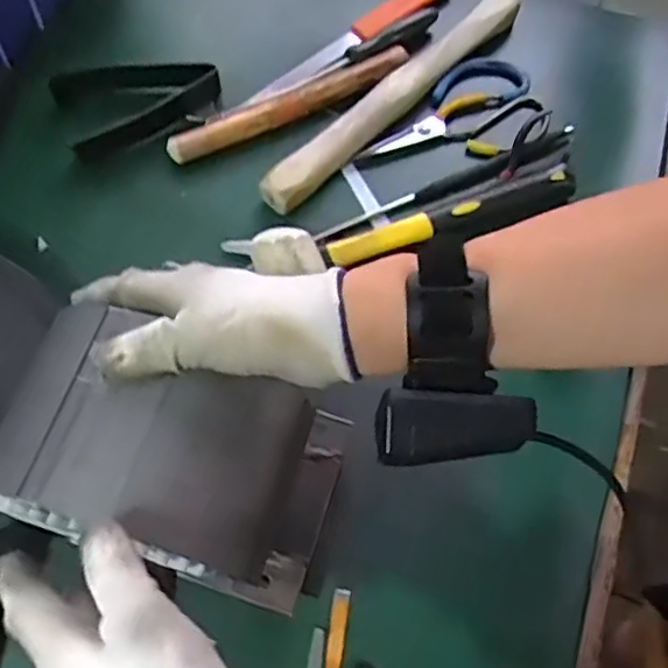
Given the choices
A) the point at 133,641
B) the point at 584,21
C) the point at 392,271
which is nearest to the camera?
the point at 133,641

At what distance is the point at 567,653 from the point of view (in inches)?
20.83

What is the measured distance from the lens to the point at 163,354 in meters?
0.34

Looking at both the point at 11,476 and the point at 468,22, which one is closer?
the point at 11,476

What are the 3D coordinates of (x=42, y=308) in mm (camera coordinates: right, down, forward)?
(-221, -20, 558)

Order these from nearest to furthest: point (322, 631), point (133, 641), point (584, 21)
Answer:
point (133, 641) < point (322, 631) < point (584, 21)

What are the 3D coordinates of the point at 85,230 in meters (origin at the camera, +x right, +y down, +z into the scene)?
(-0.214, -0.090, 0.633)

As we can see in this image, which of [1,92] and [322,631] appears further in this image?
[1,92]

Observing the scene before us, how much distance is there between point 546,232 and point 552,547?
1.019 ft

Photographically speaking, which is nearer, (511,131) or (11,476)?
(11,476)

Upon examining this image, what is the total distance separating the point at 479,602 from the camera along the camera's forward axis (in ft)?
1.78

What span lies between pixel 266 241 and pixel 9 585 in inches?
12.24

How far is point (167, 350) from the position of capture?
336mm

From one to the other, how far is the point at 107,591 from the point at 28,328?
310mm

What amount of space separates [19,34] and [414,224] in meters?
0.40

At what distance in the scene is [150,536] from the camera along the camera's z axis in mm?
330

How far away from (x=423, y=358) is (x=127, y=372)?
5.35 inches

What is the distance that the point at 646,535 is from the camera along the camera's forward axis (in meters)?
1.42

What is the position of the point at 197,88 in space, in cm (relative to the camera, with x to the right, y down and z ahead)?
(-12.5, -22.6, 66.9)

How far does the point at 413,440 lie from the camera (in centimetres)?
33.3

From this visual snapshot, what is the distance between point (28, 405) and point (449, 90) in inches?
20.93

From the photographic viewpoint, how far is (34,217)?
25.18 inches

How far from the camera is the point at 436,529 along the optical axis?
54.7 centimetres
